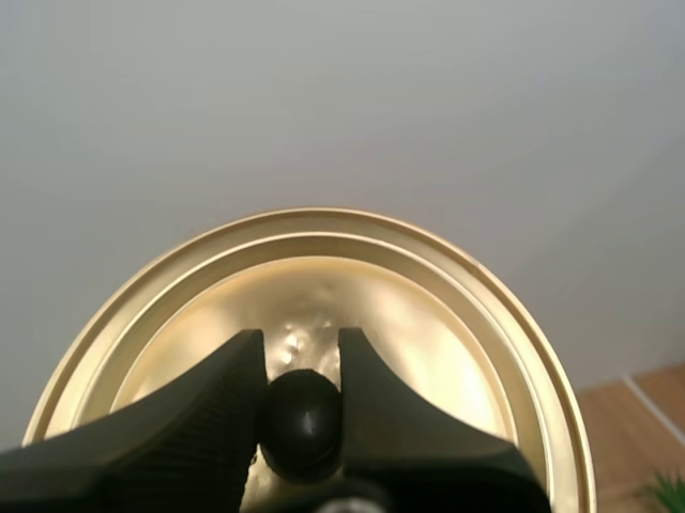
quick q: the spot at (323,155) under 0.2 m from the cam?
No.

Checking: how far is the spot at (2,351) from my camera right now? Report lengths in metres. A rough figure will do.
0.41 m.

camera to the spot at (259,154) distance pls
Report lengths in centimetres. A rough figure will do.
34 cm.

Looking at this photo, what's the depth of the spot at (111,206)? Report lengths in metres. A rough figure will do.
0.34 m.

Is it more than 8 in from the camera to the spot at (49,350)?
Yes.

